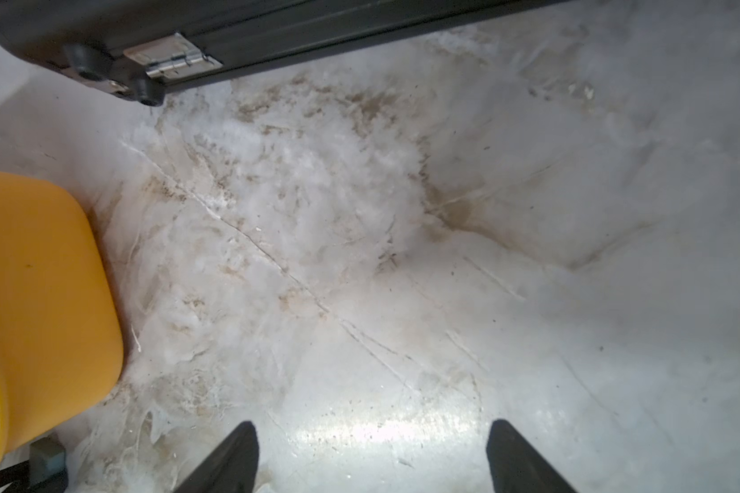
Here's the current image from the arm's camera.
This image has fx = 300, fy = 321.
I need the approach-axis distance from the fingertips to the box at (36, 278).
The box at (36, 278) is 8 centimeters ahead.
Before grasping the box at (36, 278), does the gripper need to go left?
Yep
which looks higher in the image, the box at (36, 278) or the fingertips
The box at (36, 278) is higher in the image.
